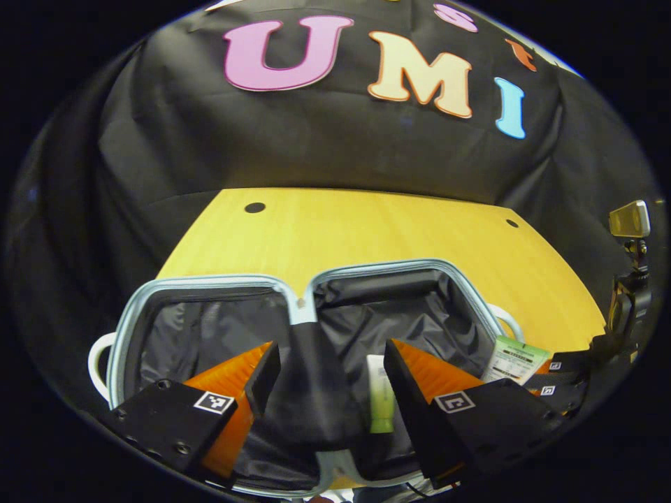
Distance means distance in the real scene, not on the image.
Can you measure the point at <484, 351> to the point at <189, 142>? About 31.1 inches
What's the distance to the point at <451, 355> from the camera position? About 9.7 inches
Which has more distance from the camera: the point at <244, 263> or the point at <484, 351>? The point at <244, 263>
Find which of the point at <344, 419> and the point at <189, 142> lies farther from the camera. The point at <189, 142>
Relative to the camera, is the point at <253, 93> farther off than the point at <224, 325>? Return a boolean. True
